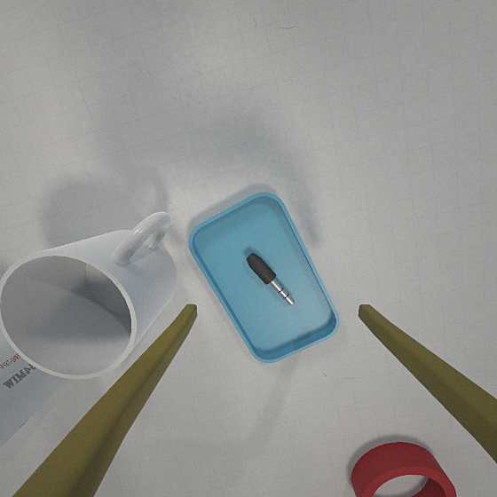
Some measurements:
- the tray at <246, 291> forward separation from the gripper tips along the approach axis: 60 mm
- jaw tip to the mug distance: 169 mm
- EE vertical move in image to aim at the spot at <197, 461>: down
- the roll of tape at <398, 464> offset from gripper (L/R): right 130 mm
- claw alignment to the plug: left 4 mm and up 7 mm
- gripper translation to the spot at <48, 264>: left 158 mm, up 28 mm and forward 10 mm
